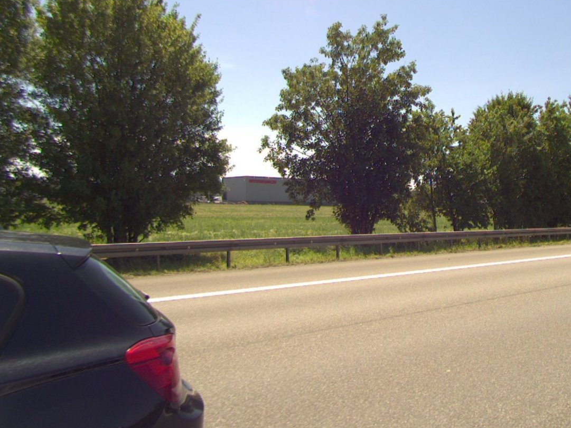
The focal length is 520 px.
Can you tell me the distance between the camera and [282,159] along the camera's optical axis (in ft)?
77.6

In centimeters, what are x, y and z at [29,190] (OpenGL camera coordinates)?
(-761, 68, -1661)

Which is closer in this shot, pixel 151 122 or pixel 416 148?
pixel 151 122

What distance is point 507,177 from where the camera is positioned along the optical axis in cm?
2904

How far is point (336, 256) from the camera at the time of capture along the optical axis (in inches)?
651

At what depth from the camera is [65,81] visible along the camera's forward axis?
640 inches

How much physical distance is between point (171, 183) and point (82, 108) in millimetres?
3535

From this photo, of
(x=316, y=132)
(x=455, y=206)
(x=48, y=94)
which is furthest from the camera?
(x=455, y=206)

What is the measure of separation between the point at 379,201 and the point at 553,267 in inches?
459

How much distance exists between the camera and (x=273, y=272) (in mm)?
12645

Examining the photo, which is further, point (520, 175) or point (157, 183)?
point (520, 175)

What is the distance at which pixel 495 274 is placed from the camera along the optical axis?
38.9ft

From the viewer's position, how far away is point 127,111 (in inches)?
644

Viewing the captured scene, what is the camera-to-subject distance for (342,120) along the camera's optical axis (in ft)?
76.8

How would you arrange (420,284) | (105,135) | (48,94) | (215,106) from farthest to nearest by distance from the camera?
(215,106)
(48,94)
(105,135)
(420,284)

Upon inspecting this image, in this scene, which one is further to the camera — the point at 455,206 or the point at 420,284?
the point at 455,206

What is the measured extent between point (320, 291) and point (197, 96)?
406 inches

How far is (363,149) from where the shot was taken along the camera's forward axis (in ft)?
73.6

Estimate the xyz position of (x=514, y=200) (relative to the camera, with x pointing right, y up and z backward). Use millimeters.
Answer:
(13149, 732, -28965)

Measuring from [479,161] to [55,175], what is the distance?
19911mm

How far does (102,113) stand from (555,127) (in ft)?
88.4

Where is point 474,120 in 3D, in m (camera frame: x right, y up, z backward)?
(11.33, 5.40, -30.43)

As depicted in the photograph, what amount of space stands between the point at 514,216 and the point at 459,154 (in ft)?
16.6
